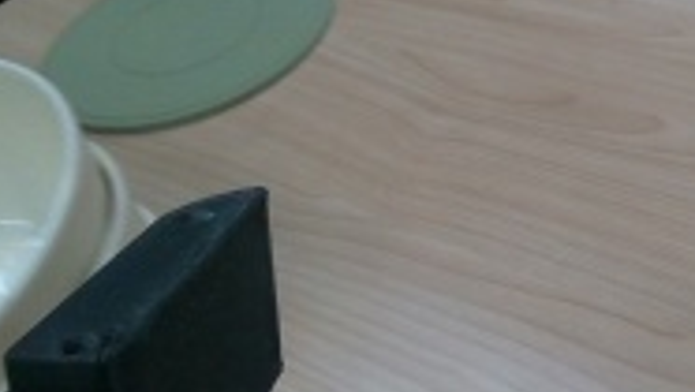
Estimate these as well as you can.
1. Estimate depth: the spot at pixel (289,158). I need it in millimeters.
The spot at pixel (289,158) sits 373 millimetres from the camera.
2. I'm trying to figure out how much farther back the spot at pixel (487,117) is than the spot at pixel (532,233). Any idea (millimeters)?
Relative to the camera, the spot at pixel (487,117) is deeper than the spot at pixel (532,233) by 52 millimetres.
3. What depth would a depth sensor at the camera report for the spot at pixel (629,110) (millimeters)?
The camera sees the spot at pixel (629,110) at a depth of 333 millimetres.
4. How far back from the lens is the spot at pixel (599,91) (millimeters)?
The spot at pixel (599,91) appears at a camera distance of 346 millimetres.
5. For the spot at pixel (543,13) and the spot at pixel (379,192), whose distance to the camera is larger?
In this photo, of the spot at pixel (543,13) and the spot at pixel (379,192), the more distant one is the spot at pixel (543,13).
